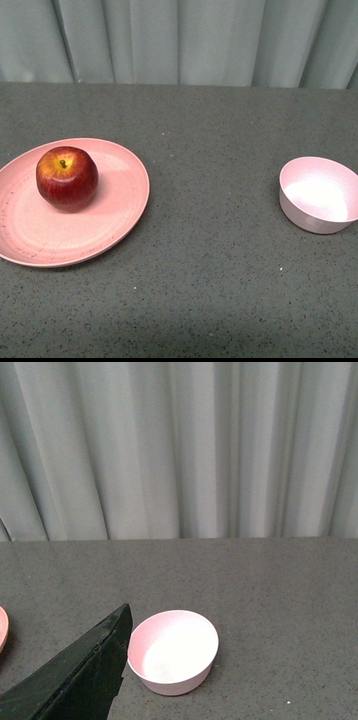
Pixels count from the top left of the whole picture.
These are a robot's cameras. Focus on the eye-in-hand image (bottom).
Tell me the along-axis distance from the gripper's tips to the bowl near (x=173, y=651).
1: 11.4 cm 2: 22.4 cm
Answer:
2: 22.4 cm
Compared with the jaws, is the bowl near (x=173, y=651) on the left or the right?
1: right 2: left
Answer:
2: left
